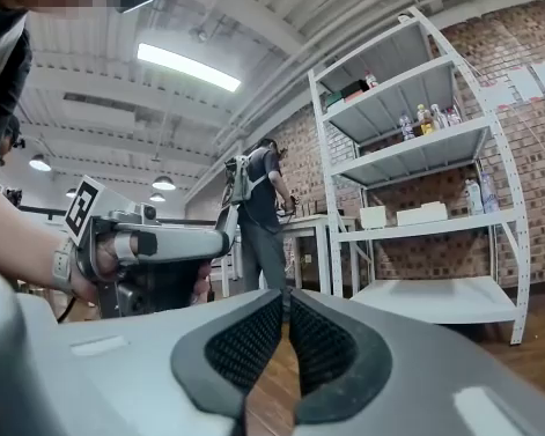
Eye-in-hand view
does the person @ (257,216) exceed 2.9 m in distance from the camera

No.

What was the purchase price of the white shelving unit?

The photo cannot show its price.

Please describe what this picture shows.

The picture shows an indoor room with a brick wall, a white metal shelving unit holding bottles and other items, a person wearing a backpack standing at a table, and a hand holding a gripper device in the foreground.

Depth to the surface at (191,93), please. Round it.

Roughly 2.2 m.

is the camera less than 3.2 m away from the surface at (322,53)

Yes.

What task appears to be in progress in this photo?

People appear to be operating hand-held gripper devices in an indoor workspace.

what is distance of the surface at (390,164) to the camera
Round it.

Roughly 0.9 m.

